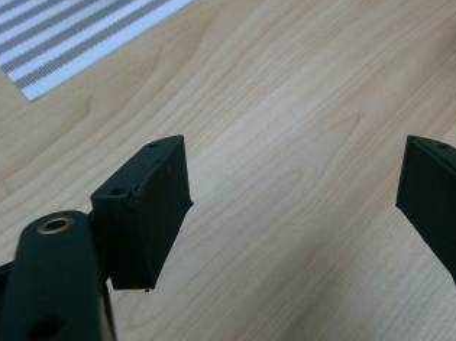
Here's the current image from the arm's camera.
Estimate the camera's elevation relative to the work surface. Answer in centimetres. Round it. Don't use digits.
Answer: fourteen centimetres
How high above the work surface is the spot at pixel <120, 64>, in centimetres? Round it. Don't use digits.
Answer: zero centimetres
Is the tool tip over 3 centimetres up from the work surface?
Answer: yes
